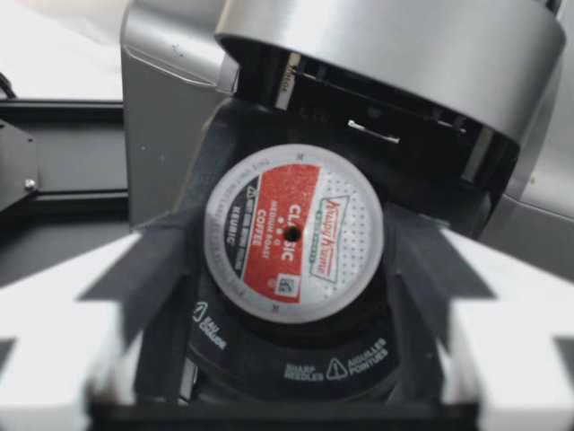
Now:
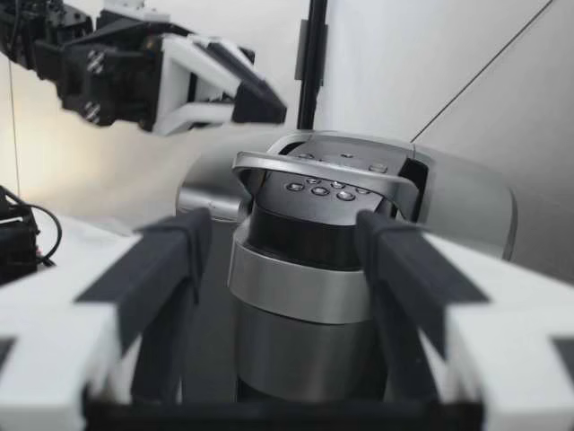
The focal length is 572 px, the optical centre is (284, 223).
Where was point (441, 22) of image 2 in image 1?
out of view
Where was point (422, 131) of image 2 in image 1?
out of view
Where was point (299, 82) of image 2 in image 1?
out of view
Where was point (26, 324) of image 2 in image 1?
on the gripper
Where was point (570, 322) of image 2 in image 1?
on the gripper
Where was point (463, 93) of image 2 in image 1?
out of view
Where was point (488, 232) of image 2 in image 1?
out of view
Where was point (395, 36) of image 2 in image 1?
out of view
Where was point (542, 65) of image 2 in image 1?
out of view
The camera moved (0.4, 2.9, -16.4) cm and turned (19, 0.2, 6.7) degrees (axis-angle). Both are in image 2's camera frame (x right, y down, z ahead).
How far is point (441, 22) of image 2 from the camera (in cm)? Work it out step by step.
In image 1: out of view, so can't triangulate
Estimated depth ≈ 63.7 cm
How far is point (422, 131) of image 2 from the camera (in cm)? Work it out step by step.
In image 1: out of view, so can't triangulate
Estimated depth ≈ 68.9 cm
